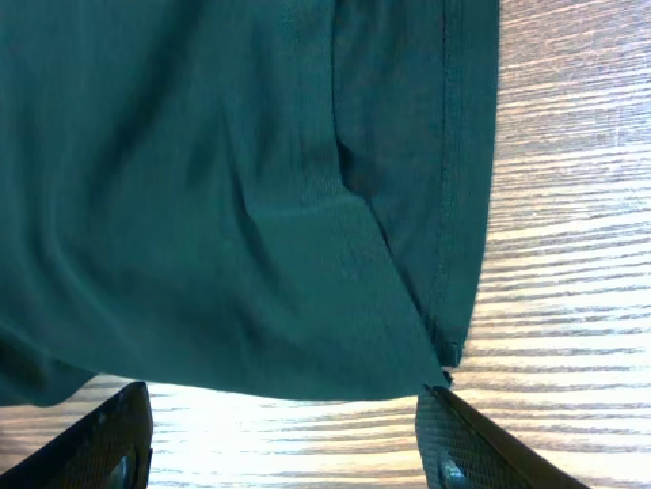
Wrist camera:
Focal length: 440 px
Distance from camera: which is greater, the surface at (499, 91) or the surface at (46, 179)?
Options: the surface at (499, 91) | the surface at (46, 179)
the surface at (46, 179)
From the surface at (638, 56), how far is the surface at (499, 91)?
Options: 8 cm | 4 cm | 15 cm
4 cm
Depth estimate for the surface at (638, 56), please.
Options: 11 cm | 16 cm
16 cm
What distance is the surface at (549, 175) from the camera at?
Options: 8 cm | 17 cm
17 cm
Estimate depth: the surface at (478, 262).
Options: 19 cm | 41 cm | 8 cm | 4 cm
19 cm
Tell me if the surface at (292, 410) is nearer to the camera than 9 cm.
Options: No | Yes
No
What distance separates the surface at (440, 90) from the camera?
Options: 11 cm | 39 cm | 17 cm | 26 cm
17 cm
